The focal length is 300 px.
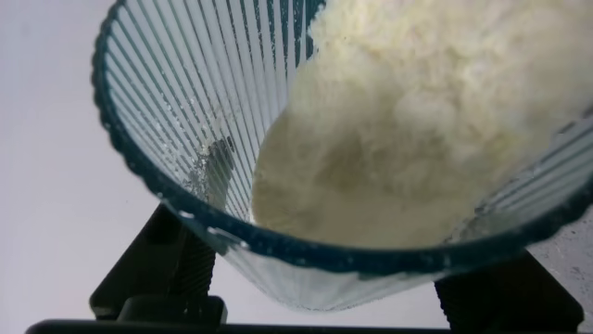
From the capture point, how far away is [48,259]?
1.053ft

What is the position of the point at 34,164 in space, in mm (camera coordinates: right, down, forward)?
(-266, -1, 307)

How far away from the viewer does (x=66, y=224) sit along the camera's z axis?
1.036 ft

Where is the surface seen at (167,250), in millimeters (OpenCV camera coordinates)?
(-32, 22, 77)

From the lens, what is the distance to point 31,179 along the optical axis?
1.015ft

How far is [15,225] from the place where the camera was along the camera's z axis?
12.44 inches

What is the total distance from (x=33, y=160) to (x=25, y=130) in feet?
0.101

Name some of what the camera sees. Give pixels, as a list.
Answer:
- cream powder (407, 139)
- cup (277, 186)

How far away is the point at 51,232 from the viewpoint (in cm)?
31.7

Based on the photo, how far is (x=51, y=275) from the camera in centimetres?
32.3

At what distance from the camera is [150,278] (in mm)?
71

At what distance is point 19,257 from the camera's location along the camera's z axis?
320mm
